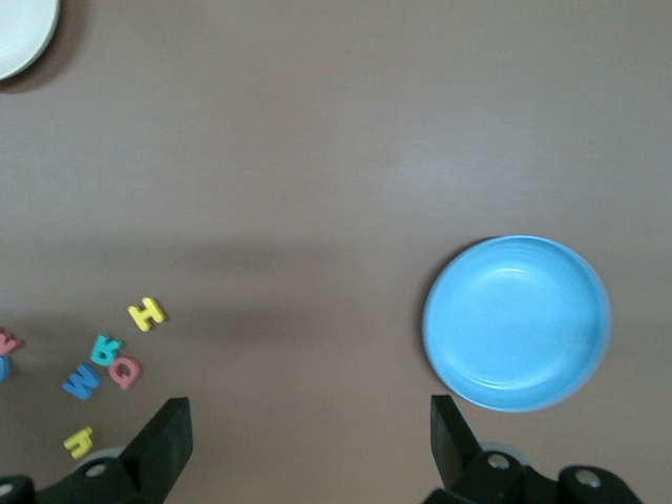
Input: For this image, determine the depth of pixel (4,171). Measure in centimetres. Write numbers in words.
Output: forty-six centimetres
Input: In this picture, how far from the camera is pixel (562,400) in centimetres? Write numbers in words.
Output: forty-seven centimetres
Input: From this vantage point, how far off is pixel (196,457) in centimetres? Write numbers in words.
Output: forty-nine centimetres
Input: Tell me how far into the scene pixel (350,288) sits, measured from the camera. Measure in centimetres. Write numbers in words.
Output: forty-six centimetres
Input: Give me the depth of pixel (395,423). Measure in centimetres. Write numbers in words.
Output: forty-eight centimetres
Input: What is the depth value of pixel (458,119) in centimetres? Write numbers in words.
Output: forty-four centimetres
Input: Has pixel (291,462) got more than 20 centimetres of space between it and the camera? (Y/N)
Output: Y
